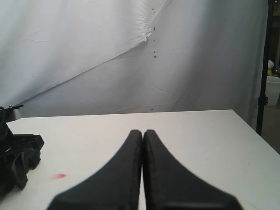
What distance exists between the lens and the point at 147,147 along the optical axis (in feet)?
0.31

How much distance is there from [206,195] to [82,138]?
0.56 metres

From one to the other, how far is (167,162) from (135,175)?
0.02 metres

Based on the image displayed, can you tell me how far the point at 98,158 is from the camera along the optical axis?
49.2cm

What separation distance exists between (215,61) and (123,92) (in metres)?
0.43

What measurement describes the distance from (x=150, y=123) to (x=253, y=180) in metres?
0.31

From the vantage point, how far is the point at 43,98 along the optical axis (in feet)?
3.16

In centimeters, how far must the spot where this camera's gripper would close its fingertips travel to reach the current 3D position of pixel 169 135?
47.2

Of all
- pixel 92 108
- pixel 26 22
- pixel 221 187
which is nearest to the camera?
pixel 221 187

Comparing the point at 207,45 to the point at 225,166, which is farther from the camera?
the point at 207,45

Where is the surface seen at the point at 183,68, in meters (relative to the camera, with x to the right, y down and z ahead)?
(0.191, -0.119, 0.951)

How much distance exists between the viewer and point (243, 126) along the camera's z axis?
24.21 inches

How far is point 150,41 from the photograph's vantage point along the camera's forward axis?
902 mm

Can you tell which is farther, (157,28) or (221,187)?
(157,28)

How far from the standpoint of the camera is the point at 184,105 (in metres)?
1.01

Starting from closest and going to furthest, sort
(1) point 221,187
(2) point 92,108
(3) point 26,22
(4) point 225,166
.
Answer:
(1) point 221,187 < (4) point 225,166 < (3) point 26,22 < (2) point 92,108

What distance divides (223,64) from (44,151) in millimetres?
780

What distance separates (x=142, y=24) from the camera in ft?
2.86

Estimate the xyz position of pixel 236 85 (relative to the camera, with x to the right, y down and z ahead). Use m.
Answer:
(0.438, -0.045, 0.983)

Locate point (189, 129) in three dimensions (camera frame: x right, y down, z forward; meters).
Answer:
(0.141, 0.095, 0.607)

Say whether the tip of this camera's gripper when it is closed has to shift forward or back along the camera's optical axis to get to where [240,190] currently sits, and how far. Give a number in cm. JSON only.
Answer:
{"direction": "forward", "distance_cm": 27.4}

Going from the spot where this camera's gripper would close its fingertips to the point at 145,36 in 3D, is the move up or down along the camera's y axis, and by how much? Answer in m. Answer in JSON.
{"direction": "up", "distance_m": 0.279}

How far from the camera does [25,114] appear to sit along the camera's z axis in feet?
3.23

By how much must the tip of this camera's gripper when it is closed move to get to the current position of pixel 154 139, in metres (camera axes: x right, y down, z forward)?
(0.005, -0.013, -0.016)

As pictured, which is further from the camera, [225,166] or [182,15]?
[182,15]

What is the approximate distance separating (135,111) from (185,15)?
0.47 m

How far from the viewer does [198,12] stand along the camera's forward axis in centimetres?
87.1
